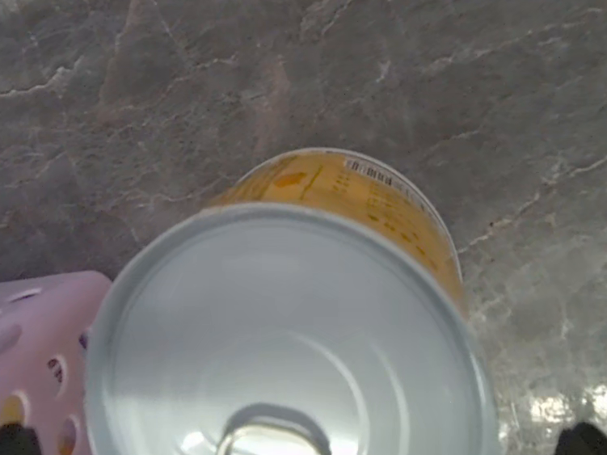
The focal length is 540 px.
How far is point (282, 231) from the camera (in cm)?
9.1
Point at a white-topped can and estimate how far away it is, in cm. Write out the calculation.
Position in the image: (295, 414)
Opposite edges: (92, 448), (477, 351)
Apparent span = sqrt((477 - 92)**2 + (448 - 351)**2) = 397 px
Actual span ~ 7.1 cm
Depth = focal length * actual span / apparent span = 540 * 7.1 / 397 = 9.7 cm
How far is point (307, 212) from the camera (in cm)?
9.0
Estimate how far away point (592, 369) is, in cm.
14.4
